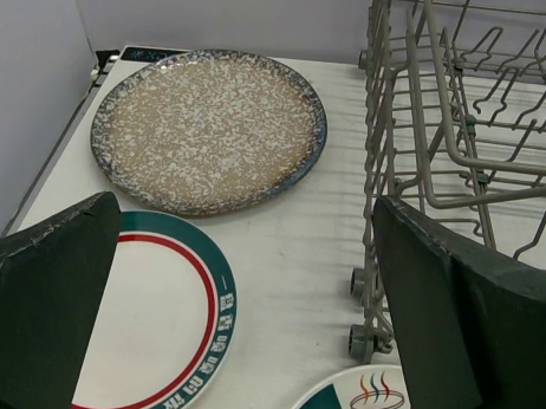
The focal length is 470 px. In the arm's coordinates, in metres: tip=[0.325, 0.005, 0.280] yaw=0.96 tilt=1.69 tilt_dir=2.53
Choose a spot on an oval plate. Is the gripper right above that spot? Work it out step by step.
Oval plate: at (362, 398)
Where the gripper would land: below the picture
Offset right in the picture ≈ 0.088 m
Offset up in the picture ≈ 0.024 m
Picture right, in the arm's axes = (cos(yaw), sin(yaw)) = (cos(0.96), sin(0.96)) = (0.574, 0.819)
Picture up, in the arm's axes = (-sin(yaw), cos(yaw)) = (-0.819, 0.574)
Move = offset right · picture right + offset up · picture up = 0.088 · (0.574, 0.819) + 0.024 · (-0.819, 0.574) = (0.031, 0.086) m
Target = tip + move = (0.325, 0.005) + (0.031, 0.086) = (0.356, 0.091) m
Length of the move = √(0.031² + 0.086²) = 0.091 m
Lined up (within 0.02 m)? 0.091 ≥ 0.02, so no
